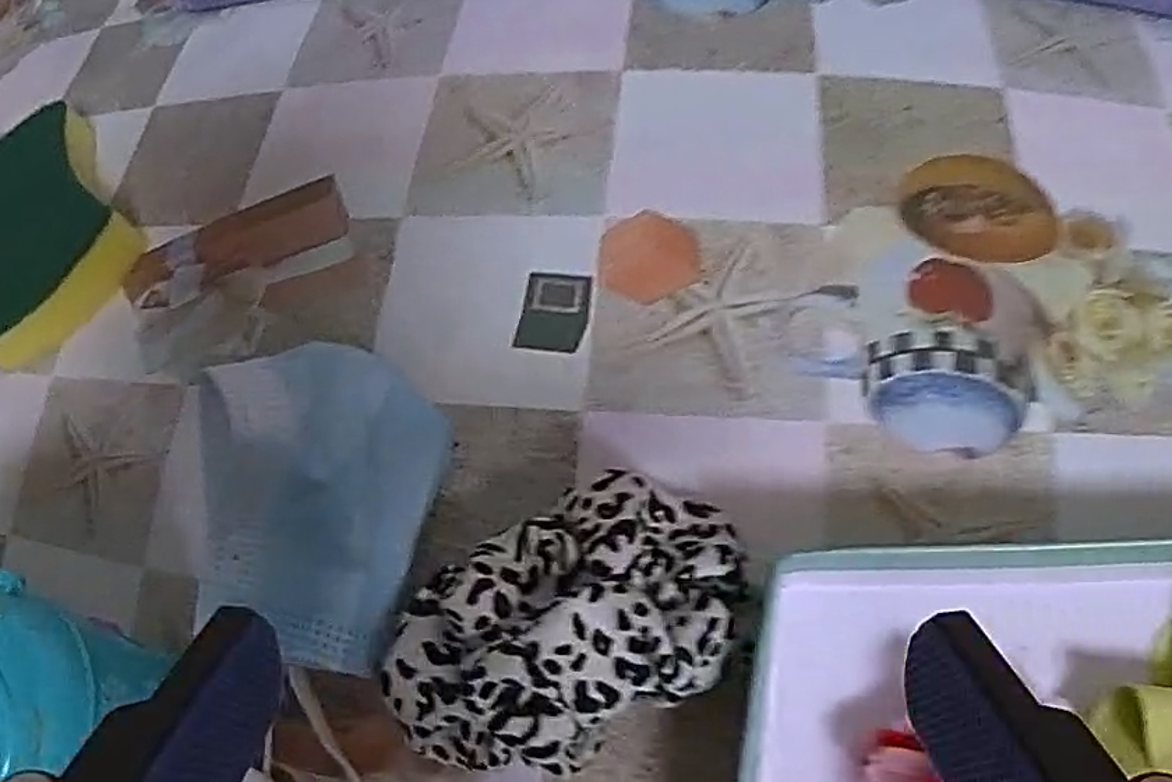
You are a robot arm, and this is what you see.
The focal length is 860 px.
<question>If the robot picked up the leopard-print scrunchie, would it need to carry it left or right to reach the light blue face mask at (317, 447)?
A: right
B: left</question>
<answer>B</answer>
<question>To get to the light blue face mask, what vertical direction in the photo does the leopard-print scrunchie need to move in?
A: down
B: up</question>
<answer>B</answer>
